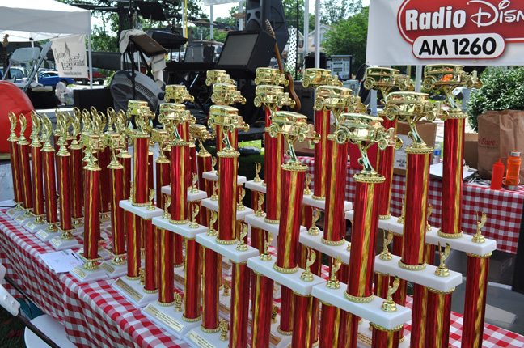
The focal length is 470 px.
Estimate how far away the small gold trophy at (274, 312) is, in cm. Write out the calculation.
Edge pixels: (275, 304), (273, 323)
Actual span ≈ 4.2 cm
Span in pixels = √((275 - 273)² + (323 - 304)²) = 19 px
Distance = focal length × actual span / span in pixels = 470 × 4.2 / 19 = 103.9 cm
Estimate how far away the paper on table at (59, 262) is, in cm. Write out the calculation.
Edge pixels: (39, 255), (83, 262)
Actual span ≈ 12.9 cm
Span in pixels = √((83 - 39)² + (262 - 255)²) = 45 px
Distance = focal length × actual span / span in pixels = 470 × 12.9 / 45 = 134.7 cm
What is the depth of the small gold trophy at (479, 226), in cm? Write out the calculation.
Edge pixels: (482, 212), (478, 243)
Actual span ≈ 5.4 cm
Span in pixels = √((482 - 478)² + (243 - 212)²) = 31 px
Distance = focal length × actual span / span in pixels = 470 × 5.4 / 31 = 81.9 cm
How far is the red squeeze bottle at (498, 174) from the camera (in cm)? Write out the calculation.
Edge pixels: (500, 158), (495, 189)
Actual span ≈ 14.7 cm
Span in pixels = √((500 - 495)² + (189 - 158)²) = 31 px
Distance = focal length × actual span / span in pixels = 470 × 14.7 / 31 = 222.9 cm
